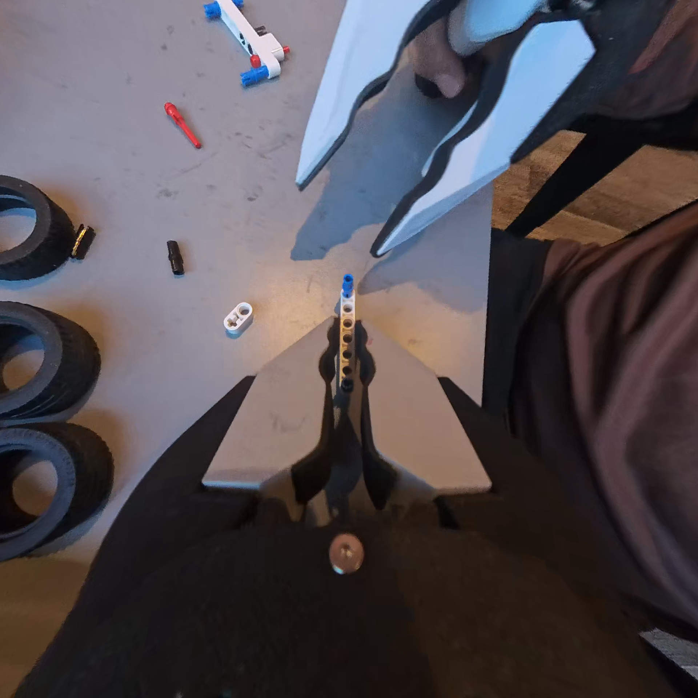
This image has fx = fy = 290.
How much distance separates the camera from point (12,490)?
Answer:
It's roughly 11.4 cm from the lens.
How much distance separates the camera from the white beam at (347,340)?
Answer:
It's roughly 14.5 cm from the lens.
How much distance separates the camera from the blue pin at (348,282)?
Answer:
It's roughly 14.0 cm from the lens.
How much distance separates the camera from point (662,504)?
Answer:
It's roughly 17.2 cm from the lens.
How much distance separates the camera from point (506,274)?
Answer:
It's roughly 28.5 cm from the lens.
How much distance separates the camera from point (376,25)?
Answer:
It's roughly 9.5 cm from the lens.
